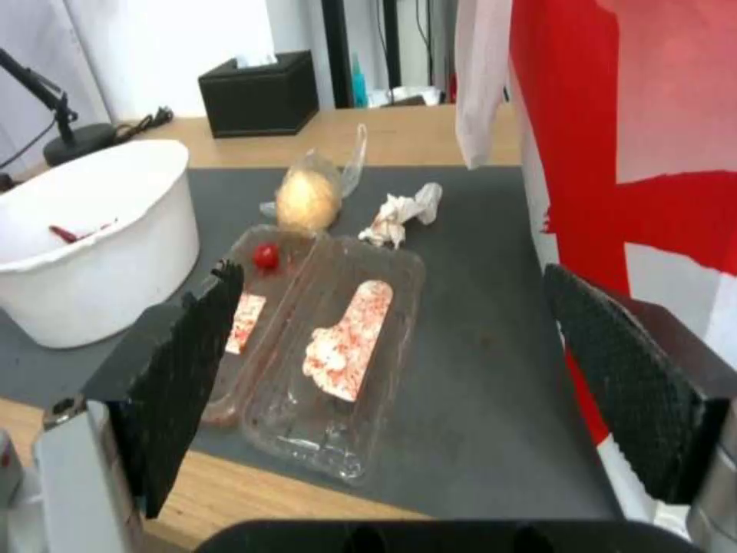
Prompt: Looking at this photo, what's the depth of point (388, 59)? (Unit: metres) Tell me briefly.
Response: Point (388, 59) is at a depth of 1.410 metres.

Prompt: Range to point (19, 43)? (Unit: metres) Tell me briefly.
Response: From the lens, point (19, 43) is about 0.939 metres away.

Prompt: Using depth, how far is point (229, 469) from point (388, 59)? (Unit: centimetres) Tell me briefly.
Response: The actual distance between point (229, 469) and point (388, 59) is close to 134.5 centimetres.

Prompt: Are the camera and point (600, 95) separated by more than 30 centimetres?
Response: No

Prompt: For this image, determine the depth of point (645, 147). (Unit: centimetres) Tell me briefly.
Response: The camera sees point (645, 147) at a depth of 16.1 centimetres.

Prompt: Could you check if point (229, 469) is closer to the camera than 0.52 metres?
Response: Yes

